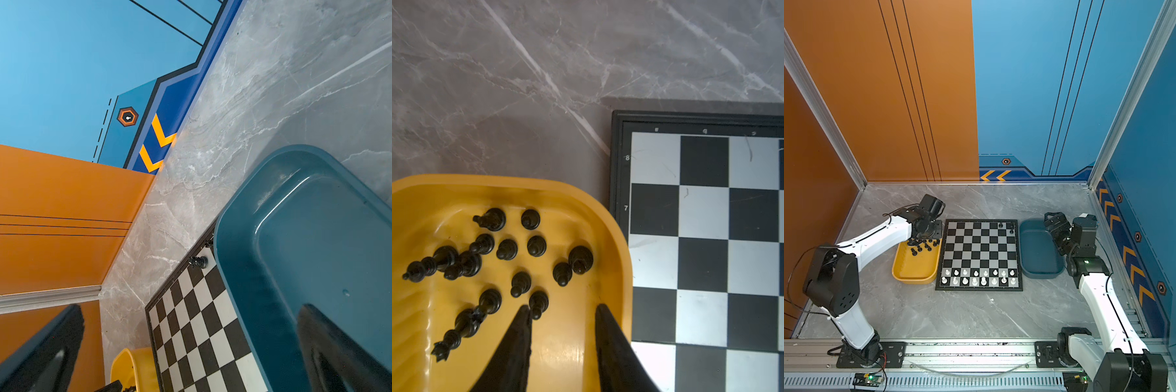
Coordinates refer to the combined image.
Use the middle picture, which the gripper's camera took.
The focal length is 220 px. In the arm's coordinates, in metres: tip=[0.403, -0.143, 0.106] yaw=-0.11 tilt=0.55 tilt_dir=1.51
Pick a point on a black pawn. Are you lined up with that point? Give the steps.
Black pawn: pixel (538, 303)
Spot straight below the gripper: (565, 270)
Offset right in the picture: about -0.021 m
Offset up in the picture: about -0.022 m
Picture right, in the arm's axes = (cos(yaw), sin(yaw)) = (cos(-0.11), sin(-0.11)) = (0.994, -0.110)
Picture up, in the arm's axes = (-sin(yaw), cos(yaw)) = (0.110, 0.994)
Move = offset right * picture right + offset up * picture up = -0.021 * (0.994, -0.110) + (-0.022) * (0.110, 0.994) = (-0.023, -0.020) m
Goal = tip + move = (0.403, -0.143) + (-0.023, -0.020) = (0.380, -0.163) m
Length of the move = sqrt((-0.023)^2 + (-0.020)^2) = 0.030 m
Lined up (within 0.02 m)? 0.030 >= 0.02, so no
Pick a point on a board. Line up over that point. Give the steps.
Board: pixel (753, 238)
Spot straight below the gripper: (565, 270)
Offset right in the picture: about 0.137 m
Offset up in the picture: about 0.025 m
Picture right, in the arm's axes = (cos(yaw), sin(yaw)) = (cos(-0.11), sin(-0.11)) = (0.994, -0.110)
Picture up, in the arm's axes = (-sin(yaw), cos(yaw)) = (0.110, 0.994)
Move = offset right * picture right + offset up * picture up = 0.137 * (0.994, -0.110) + 0.025 * (0.110, 0.994) = (0.139, 0.010) m
Goal = tip + move = (0.403, -0.143) + (0.139, 0.010) = (0.542, -0.133) m
Length of the move = sqrt(0.139^2 + 0.010^2) = 0.139 m
Lined up already (within 0.02 m)? 0.139 >= 0.02, so no
